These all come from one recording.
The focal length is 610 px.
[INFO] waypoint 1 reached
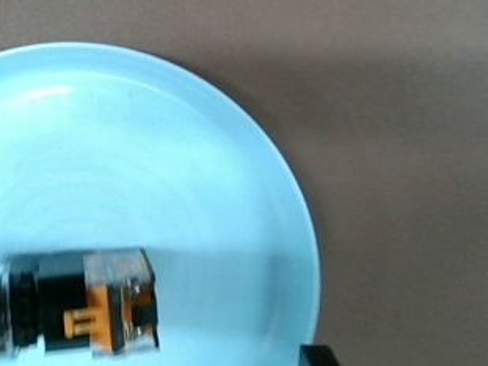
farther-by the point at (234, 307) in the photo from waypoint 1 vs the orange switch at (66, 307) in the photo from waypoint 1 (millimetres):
36
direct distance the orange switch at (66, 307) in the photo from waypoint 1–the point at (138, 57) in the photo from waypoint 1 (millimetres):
93
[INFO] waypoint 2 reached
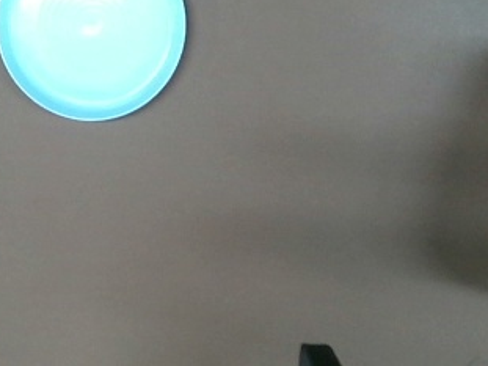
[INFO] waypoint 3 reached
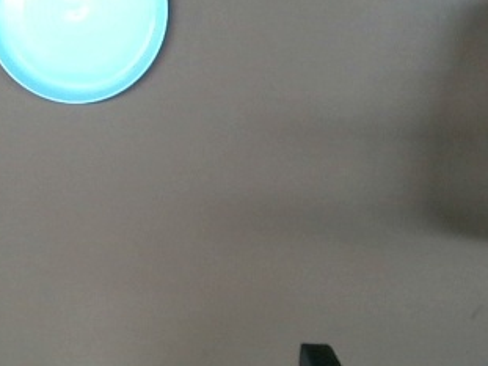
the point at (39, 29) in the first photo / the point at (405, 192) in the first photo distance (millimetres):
158
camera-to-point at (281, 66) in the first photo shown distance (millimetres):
238
